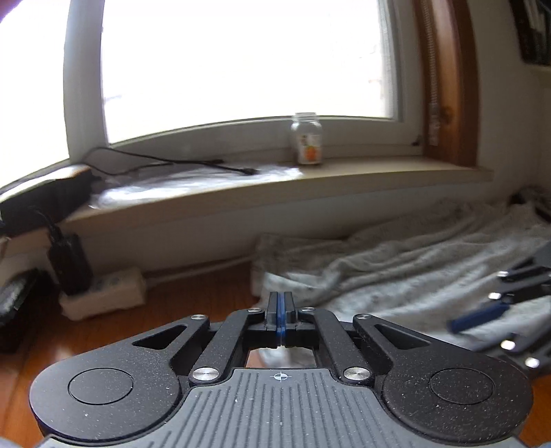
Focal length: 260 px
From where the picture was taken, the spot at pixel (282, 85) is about 16.1 in away.
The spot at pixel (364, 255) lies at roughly 11.9 in from the camera.
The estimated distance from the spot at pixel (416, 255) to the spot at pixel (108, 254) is 16.4 in.
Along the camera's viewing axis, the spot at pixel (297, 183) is 12.3 in out.
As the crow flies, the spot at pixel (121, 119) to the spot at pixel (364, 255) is 17.3 in.
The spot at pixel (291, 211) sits 14.5 in from the camera.
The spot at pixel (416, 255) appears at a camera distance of 12.1 in.
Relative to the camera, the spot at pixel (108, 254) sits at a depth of 11.6 in.
